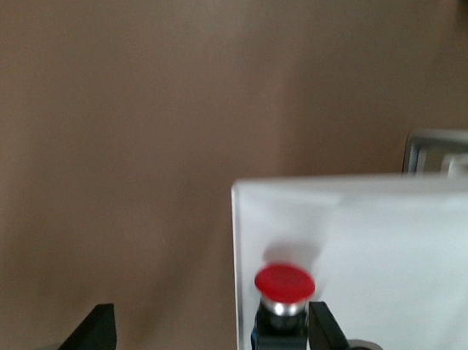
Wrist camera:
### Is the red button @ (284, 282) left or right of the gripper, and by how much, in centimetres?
Roughly 4.6 centimetres right.

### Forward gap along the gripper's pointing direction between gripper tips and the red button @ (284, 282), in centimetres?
5.6 centimetres.

